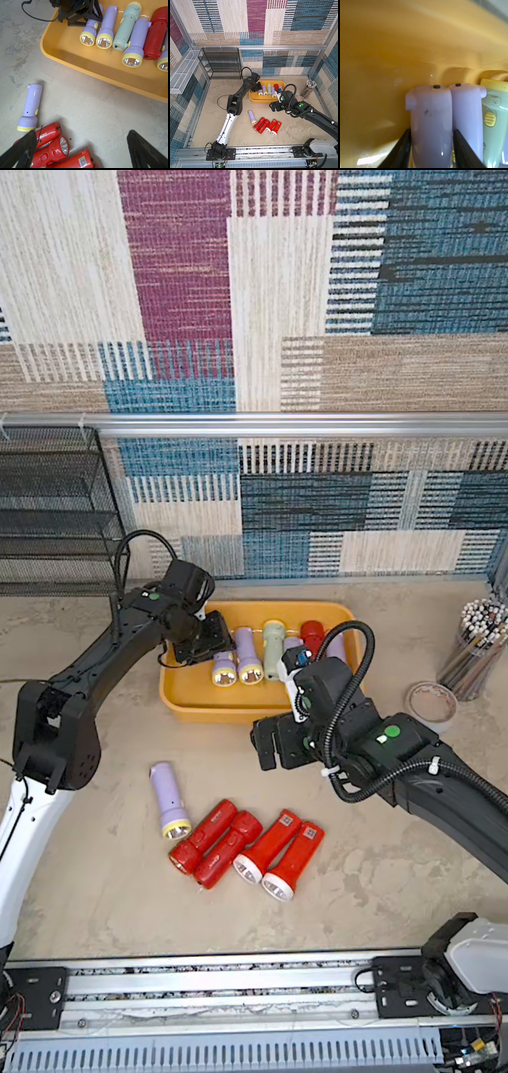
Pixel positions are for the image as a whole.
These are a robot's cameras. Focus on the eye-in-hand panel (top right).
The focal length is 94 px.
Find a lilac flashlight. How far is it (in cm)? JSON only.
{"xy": [431, 113], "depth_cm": 7.4}
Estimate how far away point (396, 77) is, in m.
0.088
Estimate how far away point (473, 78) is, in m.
0.128
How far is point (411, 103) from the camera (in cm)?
7.5
